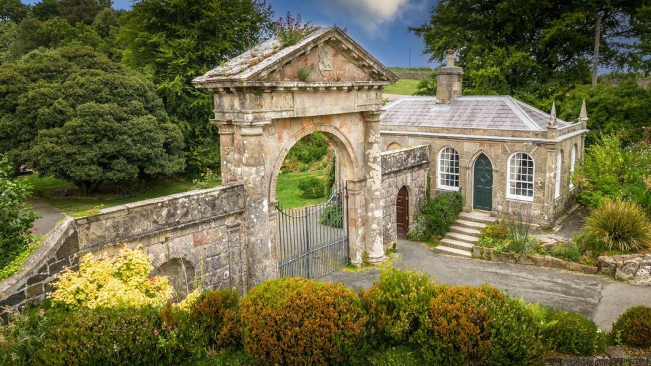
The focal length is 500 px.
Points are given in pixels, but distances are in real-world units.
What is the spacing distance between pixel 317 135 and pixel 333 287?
30676 mm

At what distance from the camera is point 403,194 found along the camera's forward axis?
19875mm

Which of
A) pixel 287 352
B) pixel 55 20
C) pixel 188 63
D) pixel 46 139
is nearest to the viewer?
pixel 287 352

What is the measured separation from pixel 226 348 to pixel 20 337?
3.30 metres

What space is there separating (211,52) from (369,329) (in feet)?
83.5

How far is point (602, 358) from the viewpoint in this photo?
901 cm

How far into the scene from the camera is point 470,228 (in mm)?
19297

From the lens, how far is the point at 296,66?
1287cm

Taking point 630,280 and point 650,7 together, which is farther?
point 650,7

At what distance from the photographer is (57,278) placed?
9.25 m

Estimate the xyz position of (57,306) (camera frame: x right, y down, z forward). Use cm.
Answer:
(-483, 223, 905)

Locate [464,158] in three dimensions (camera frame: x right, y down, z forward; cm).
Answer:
(557, -97, 2011)

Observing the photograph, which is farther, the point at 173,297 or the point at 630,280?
the point at 630,280

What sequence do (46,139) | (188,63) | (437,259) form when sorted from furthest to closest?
(188,63)
(46,139)
(437,259)

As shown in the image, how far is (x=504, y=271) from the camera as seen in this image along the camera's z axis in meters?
16.3

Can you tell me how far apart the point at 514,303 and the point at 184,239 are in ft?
23.2

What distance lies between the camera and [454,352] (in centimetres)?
839

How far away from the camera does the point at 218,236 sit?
39.6 ft

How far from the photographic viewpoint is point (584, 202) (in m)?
19.8

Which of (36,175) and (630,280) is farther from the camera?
(36,175)

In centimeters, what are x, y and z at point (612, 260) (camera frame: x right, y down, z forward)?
(871, 236, 1523)

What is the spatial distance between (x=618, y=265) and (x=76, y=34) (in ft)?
144

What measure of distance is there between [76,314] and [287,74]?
7279mm
